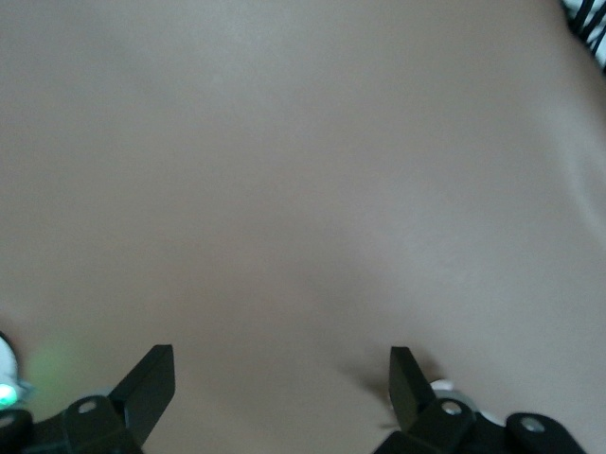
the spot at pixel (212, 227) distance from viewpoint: 51.7 centimetres
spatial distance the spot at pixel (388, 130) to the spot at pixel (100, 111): 37.8 centimetres
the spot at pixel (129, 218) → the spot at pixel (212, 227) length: 11.5 centimetres
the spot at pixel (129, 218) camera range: 50.6 centimetres
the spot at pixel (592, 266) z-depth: 58.3 centimetres
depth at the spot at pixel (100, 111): 46.9 centimetres
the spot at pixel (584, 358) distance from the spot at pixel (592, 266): 16.9 centimetres
